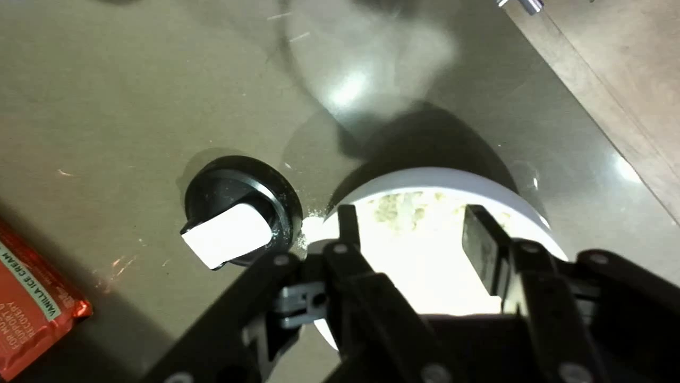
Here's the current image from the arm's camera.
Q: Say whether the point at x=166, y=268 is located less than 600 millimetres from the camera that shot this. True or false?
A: True
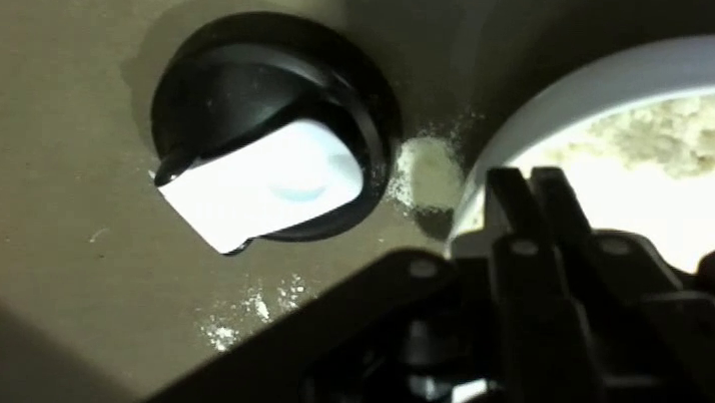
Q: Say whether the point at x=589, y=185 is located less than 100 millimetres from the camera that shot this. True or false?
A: False
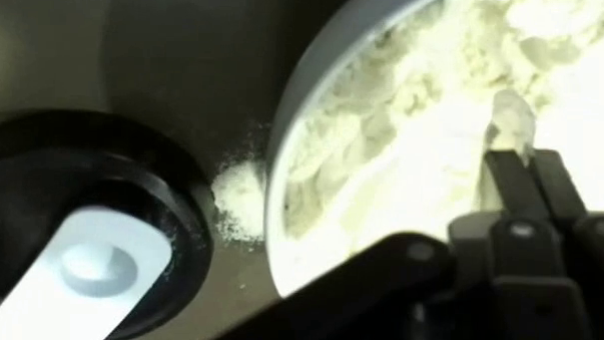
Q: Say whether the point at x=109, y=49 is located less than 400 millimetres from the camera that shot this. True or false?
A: True
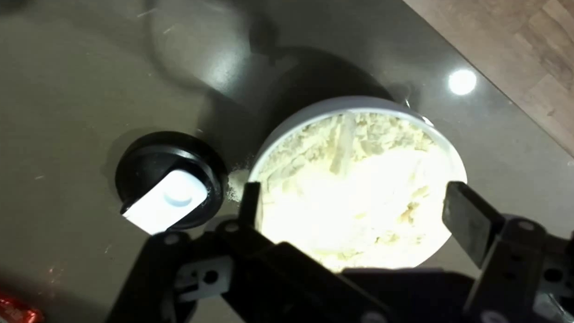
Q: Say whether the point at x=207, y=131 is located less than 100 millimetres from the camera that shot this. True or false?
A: False
